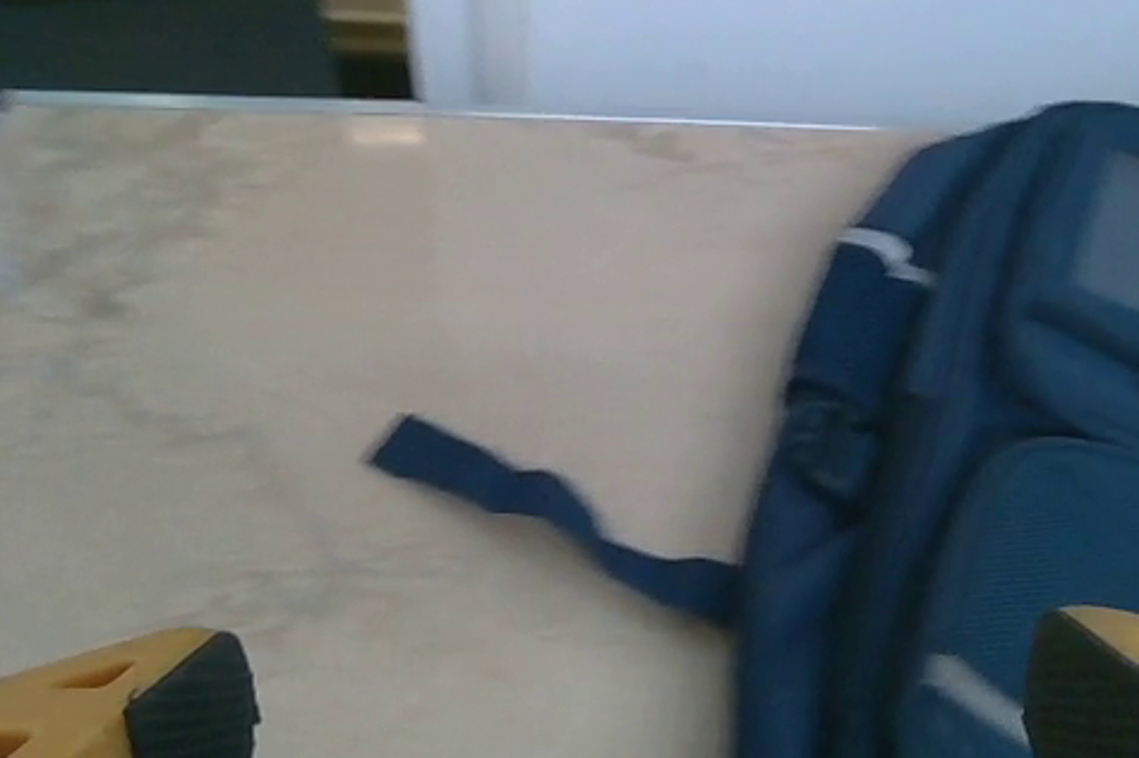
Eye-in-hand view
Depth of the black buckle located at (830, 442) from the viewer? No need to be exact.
31 centimeters

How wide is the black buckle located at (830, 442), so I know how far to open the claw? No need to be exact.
3 centimeters

